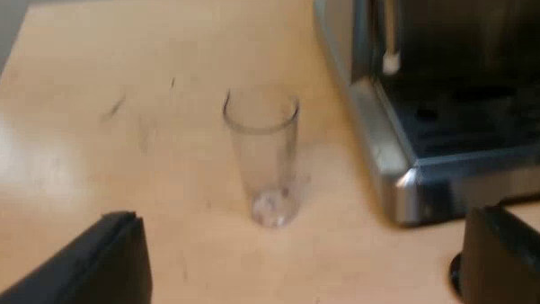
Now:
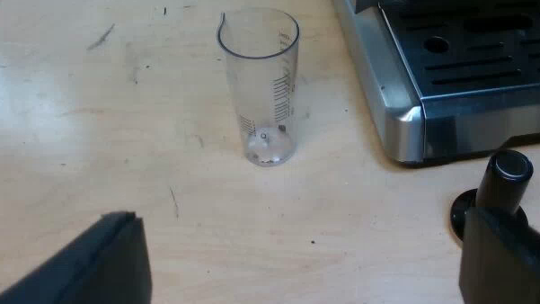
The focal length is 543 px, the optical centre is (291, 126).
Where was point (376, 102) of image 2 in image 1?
[373, 166]
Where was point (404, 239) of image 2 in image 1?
[405, 298]
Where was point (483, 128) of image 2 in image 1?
[475, 189]
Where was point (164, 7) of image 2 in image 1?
[172, 80]
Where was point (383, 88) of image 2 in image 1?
[378, 154]
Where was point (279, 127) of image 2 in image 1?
[283, 191]
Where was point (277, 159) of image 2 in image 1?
[281, 221]
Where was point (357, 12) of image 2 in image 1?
[351, 84]
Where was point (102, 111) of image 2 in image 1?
[114, 179]
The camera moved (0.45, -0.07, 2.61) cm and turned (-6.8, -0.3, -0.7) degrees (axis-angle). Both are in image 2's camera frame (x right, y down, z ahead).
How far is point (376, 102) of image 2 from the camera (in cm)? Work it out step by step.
Same point in image 1: (373, 166)
Lens distortion: small
With the camera's turn undone = (373, 166) rotated by (6.8, 0.3, 0.7) degrees = (376, 102)
Shift in x = 376 - 376 = 0 px, too small to triangulate
Depth by eye ≈ 39.9 cm
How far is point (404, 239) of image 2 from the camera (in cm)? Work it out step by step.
Same point in image 1: (405, 298)
Lens distortion: small
With the camera's turn undone = (405, 298) rotated by (6.8, 0.3, 0.7) degrees = (403, 231)
Shift in y = 231 - 239 = -8 px, too small to triangulate
Depth by eye ≈ 36.6 cm
